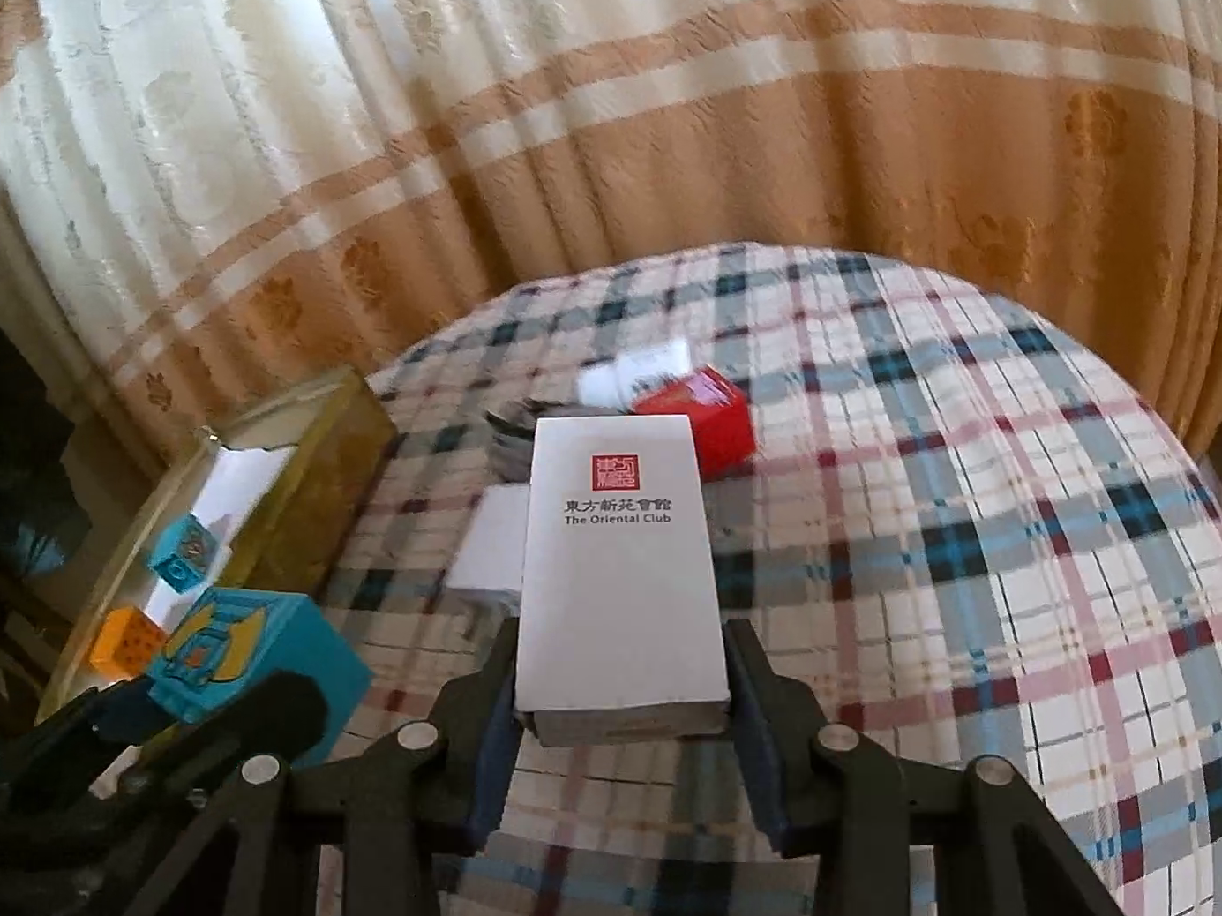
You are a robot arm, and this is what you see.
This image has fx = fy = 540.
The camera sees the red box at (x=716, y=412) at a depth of 0.204 meters.
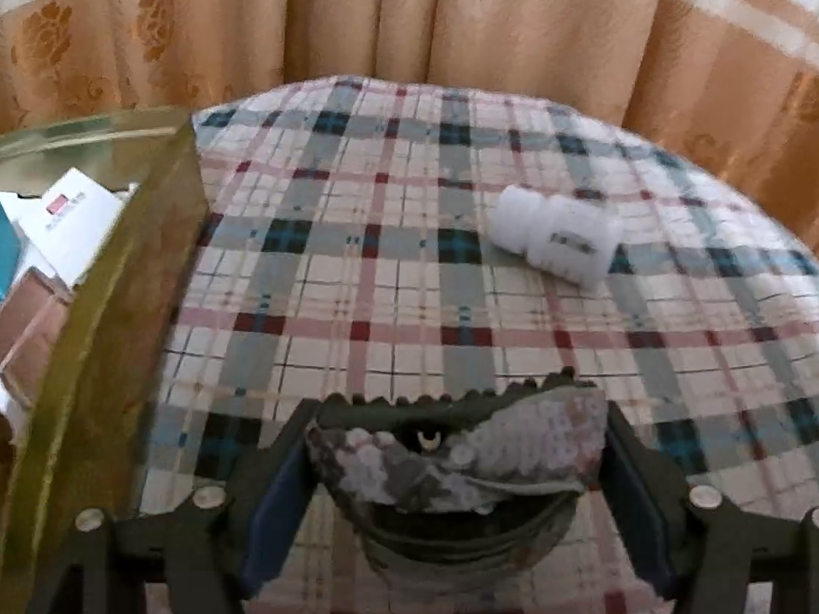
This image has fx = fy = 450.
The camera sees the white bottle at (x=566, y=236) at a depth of 0.186 meters.
